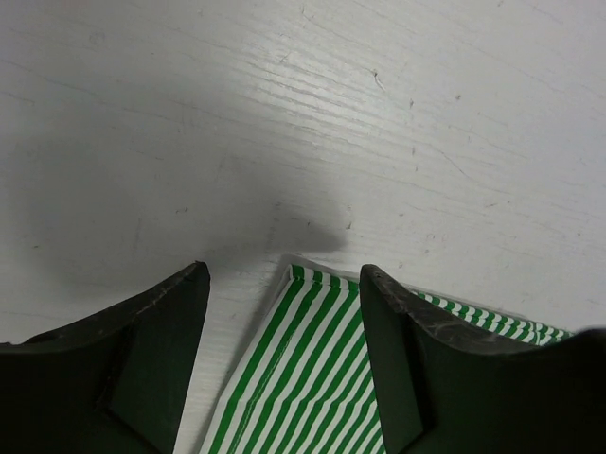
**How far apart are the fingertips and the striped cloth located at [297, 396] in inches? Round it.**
3 inches

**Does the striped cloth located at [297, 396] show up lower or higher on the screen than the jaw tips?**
lower

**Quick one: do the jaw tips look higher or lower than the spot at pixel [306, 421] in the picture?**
higher

